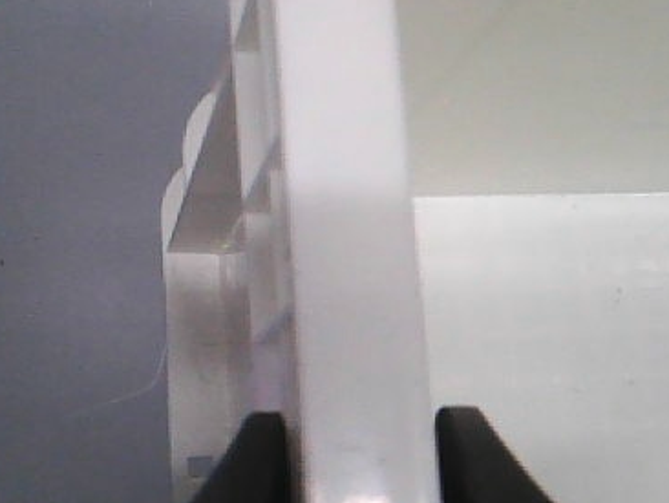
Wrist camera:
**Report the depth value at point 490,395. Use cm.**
32.6 centimetres

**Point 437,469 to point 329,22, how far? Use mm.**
55 millimetres

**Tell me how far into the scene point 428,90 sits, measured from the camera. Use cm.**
24.1 centimetres

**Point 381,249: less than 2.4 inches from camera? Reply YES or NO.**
NO

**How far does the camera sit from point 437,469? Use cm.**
10.0 centimetres

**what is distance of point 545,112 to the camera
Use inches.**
10.1 inches

